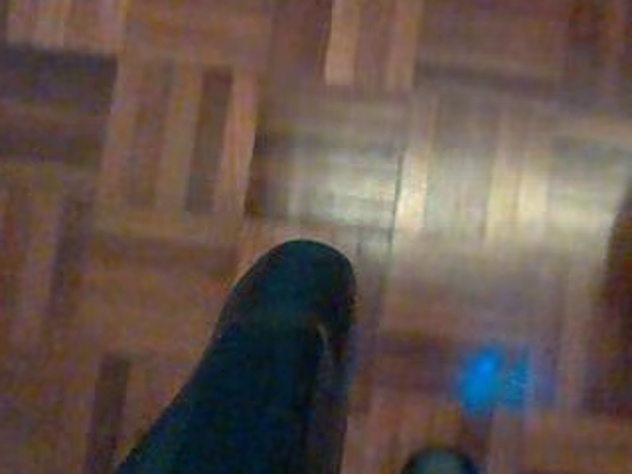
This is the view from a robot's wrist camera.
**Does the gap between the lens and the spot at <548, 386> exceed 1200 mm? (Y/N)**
N

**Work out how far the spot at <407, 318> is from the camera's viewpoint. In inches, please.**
Roughly 25.1 in

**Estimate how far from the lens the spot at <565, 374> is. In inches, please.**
Roughly 24.3 in

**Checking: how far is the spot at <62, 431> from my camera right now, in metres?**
Roughly 0.667 m

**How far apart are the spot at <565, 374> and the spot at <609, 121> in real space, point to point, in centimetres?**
Roughly 20.7 cm

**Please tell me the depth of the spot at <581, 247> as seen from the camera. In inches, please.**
Roughly 24.4 in

